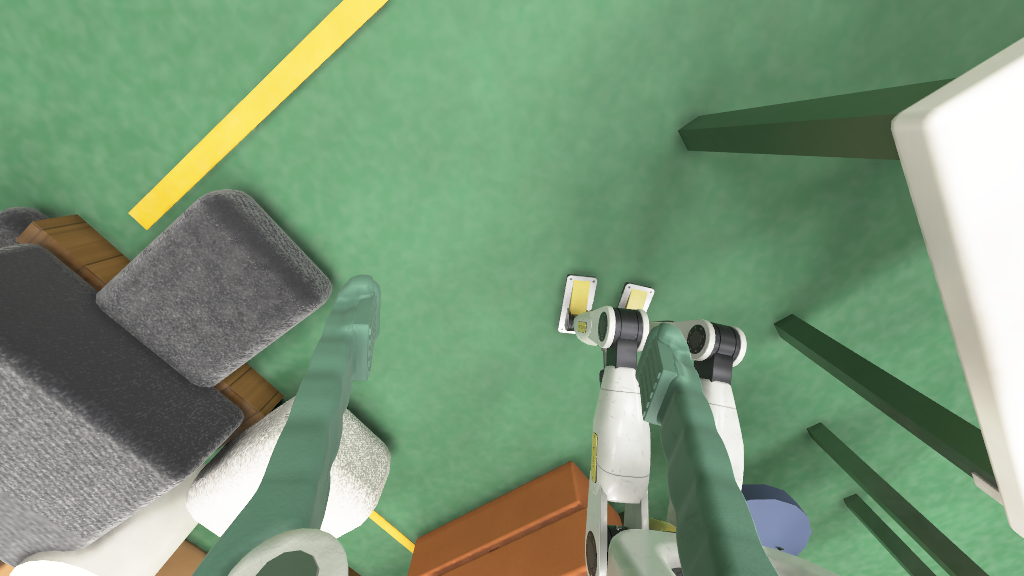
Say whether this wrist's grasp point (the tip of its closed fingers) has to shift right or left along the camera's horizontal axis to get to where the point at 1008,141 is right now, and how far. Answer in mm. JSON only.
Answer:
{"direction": "right", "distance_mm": 555}

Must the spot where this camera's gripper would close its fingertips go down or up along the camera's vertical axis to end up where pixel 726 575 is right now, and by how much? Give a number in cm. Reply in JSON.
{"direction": "down", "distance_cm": 3.8}

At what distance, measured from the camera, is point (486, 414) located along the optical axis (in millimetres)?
1504

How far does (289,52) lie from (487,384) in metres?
1.252

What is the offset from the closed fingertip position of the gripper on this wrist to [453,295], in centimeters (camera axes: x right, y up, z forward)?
(-21.1, -0.7, 113.1)

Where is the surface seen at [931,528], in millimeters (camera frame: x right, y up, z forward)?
(1267, -726, 1098)

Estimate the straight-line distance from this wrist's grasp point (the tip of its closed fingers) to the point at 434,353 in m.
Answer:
1.279

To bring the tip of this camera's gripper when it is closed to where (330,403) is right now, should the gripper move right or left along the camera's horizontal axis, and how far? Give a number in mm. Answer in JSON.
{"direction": "left", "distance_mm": 49}

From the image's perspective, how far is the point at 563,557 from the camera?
1.275m

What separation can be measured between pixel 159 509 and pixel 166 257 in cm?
106.5

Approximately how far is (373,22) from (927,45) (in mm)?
1545

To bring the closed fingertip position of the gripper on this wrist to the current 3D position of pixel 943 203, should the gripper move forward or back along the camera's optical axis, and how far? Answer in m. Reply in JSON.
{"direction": "forward", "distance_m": 0.269}

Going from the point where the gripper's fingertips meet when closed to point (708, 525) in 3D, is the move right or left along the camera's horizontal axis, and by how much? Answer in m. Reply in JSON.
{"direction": "right", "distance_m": 0.045}

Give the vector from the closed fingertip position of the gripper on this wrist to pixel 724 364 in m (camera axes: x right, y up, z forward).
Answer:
(0.454, -0.144, 0.603)

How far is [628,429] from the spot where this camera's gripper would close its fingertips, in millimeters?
630

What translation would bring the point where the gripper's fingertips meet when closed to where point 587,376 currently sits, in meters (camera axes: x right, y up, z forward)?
(0.296, -0.329, 1.256)

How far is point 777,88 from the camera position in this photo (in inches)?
41.64

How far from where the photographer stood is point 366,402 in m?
1.485

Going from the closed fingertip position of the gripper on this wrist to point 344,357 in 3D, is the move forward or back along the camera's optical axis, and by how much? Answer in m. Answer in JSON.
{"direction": "back", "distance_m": 0.060}

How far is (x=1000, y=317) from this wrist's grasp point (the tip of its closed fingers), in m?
0.725
